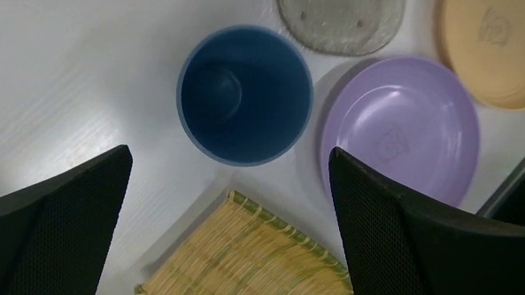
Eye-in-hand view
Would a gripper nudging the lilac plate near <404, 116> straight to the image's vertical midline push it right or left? left
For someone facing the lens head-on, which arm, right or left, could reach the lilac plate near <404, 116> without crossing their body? left
